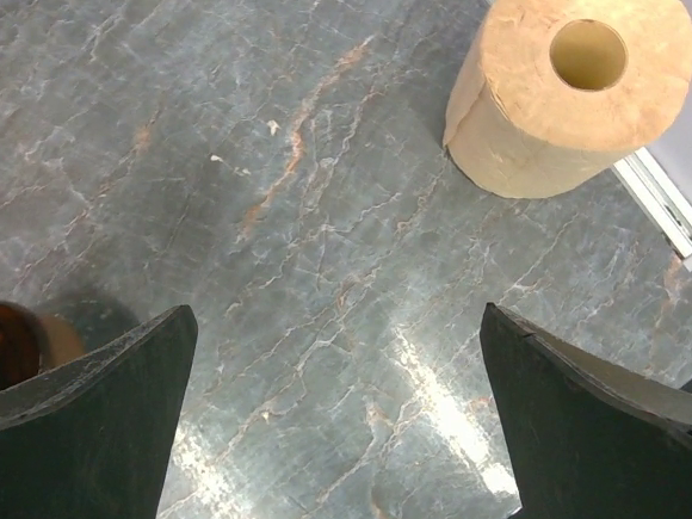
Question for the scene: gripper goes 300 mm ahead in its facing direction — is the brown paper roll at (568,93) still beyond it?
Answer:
No.
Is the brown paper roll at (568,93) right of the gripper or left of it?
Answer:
right
